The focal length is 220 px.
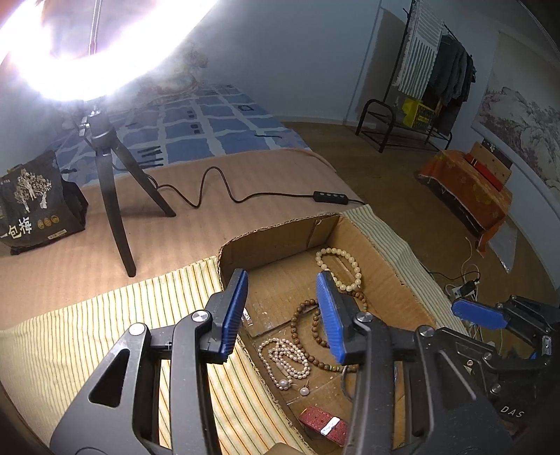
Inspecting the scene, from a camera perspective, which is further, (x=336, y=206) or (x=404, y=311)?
(x=336, y=206)

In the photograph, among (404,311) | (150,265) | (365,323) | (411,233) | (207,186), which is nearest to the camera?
(365,323)

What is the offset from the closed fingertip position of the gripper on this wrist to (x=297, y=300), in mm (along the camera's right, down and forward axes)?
(20, 57, 107)

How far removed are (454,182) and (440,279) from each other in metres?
0.802

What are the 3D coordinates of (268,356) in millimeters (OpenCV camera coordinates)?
(-12, 138, 187)

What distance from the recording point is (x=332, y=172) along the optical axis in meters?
0.491

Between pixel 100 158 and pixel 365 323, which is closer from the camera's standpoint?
pixel 365 323

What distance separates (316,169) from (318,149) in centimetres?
97.7

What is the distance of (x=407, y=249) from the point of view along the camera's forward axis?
1.103 feet

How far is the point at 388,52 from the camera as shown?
4.547 ft

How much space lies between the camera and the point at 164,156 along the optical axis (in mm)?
444

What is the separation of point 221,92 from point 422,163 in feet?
5.878

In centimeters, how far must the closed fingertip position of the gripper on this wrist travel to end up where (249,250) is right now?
10.8

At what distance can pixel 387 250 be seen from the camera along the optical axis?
1.048 feet

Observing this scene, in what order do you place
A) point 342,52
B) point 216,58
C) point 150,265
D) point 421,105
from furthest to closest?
point 421,105
point 342,52
point 216,58
point 150,265

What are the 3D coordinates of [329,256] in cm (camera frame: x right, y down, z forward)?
(6.7, 4.9, 28.9)

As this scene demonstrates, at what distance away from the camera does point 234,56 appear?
1097mm

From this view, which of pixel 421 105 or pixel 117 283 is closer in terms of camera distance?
pixel 117 283

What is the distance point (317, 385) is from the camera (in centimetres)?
17.0

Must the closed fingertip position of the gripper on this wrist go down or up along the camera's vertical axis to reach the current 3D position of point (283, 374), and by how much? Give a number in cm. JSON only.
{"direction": "down", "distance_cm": 11.9}

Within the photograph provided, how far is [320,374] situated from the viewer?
0.588 feet

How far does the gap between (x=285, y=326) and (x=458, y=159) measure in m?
1.665

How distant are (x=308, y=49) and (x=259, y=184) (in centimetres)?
149.8

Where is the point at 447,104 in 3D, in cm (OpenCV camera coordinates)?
(155.3, -107.8, 133.4)

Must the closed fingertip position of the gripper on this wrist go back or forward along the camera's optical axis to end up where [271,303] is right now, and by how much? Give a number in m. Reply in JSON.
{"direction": "forward", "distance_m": 0.099}

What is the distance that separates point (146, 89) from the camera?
25.99 inches

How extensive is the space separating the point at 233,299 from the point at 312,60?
178.5cm
